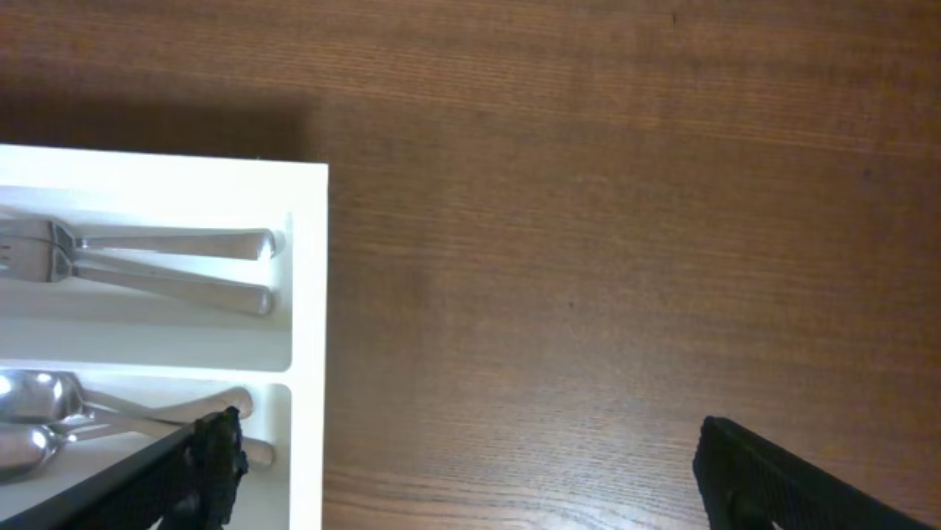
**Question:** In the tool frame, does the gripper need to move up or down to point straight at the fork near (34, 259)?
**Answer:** The gripper should go down.

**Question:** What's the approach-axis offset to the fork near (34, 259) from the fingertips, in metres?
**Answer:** Something like 0.201 metres.

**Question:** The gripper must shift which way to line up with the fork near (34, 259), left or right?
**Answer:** Left.

